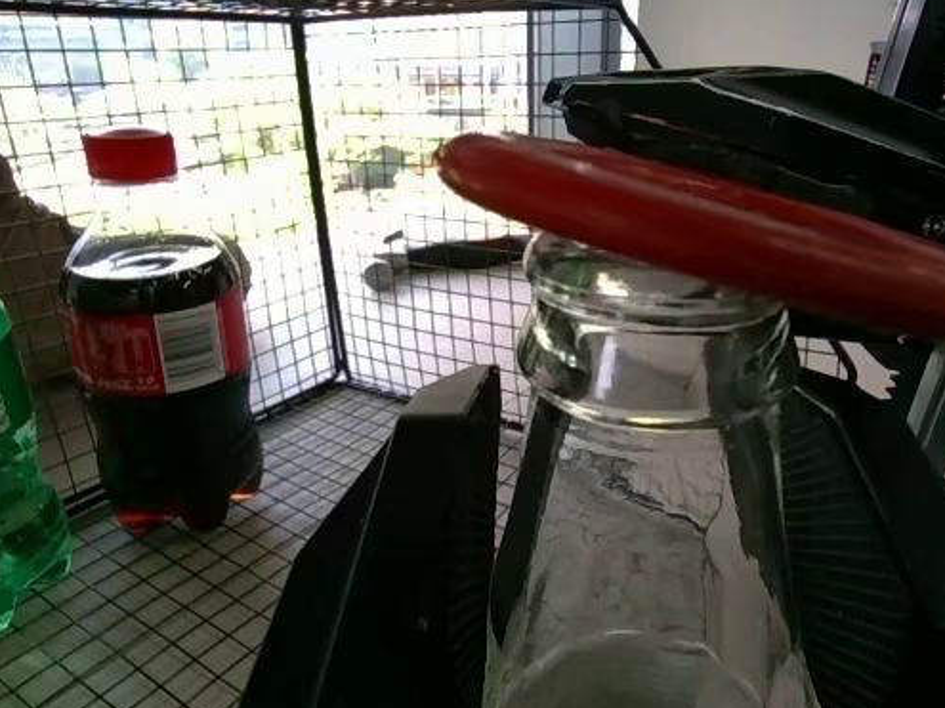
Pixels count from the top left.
- viewer distance to the cap: 10.4 inches
- the cap width, estimated: 0.7 inches
